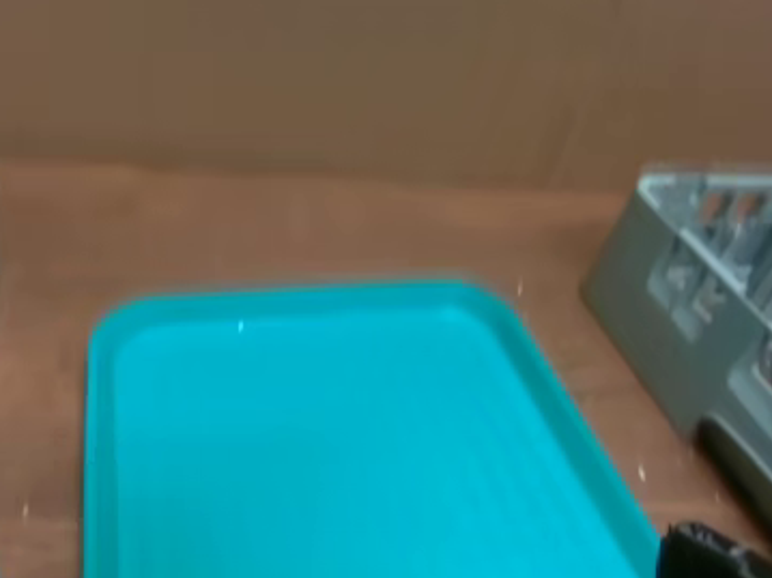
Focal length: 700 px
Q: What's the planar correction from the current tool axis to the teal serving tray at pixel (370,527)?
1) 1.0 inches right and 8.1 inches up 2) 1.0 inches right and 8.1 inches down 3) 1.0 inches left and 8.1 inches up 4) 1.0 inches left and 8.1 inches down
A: 2
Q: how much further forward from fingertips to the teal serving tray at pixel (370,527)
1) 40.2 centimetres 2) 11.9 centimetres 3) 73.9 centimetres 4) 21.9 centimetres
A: 4
